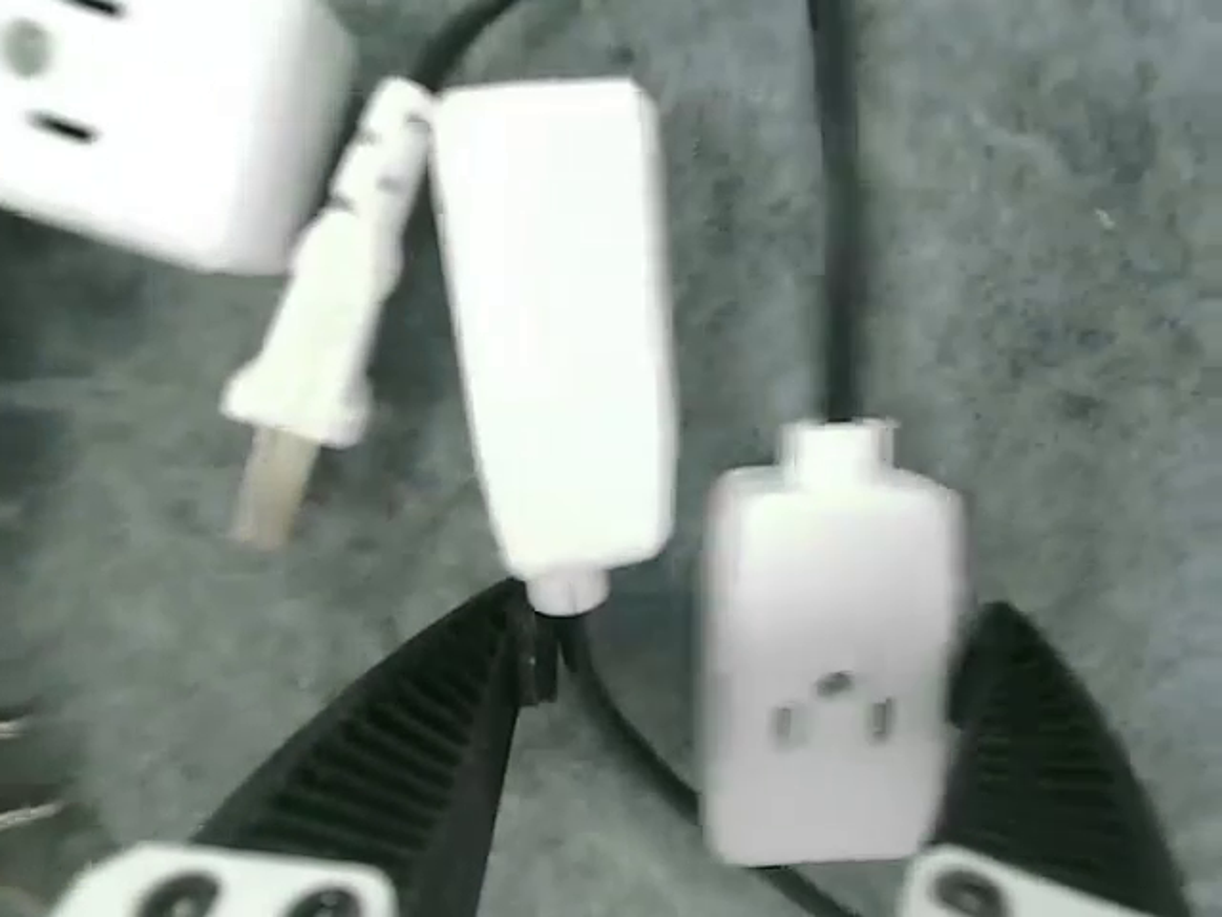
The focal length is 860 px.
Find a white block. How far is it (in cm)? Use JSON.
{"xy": [556, 316], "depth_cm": 9.4}
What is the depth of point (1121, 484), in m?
0.122
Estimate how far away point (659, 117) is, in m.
0.108
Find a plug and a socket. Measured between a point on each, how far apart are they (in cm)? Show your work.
Plug: at (316, 365), depth ≈ 9.7 cm
Socket: at (831, 669), depth ≈ 11.0 cm
Difference in the image plane ≈ 7.2 cm
Depth difference = 11.0 − 9.7 = 1.3 cm
Distance = √(difference in the image plane² + depth difference²) = √(7.2² + 1.3²) = 7.3 cm
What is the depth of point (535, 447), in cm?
9.9
